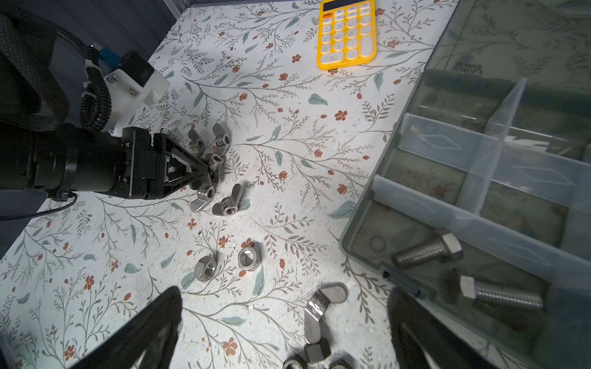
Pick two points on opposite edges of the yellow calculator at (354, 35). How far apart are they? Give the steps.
True span: about 8.9 cm
Edge pixels: (318, 35), (376, 35)
Apparent span = 376 - 318 = 58 px
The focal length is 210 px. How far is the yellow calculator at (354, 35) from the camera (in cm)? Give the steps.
Depth = focal length * true span / apparent span = 210 * 8.9 / 58 = 32.2 cm
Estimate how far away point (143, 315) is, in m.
0.068
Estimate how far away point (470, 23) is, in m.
0.276
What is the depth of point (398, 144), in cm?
23.0
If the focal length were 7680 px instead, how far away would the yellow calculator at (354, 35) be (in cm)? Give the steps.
Depth = focal length * true span / apparent span = 7680 * 8.9 / 58 = 1178.5 cm
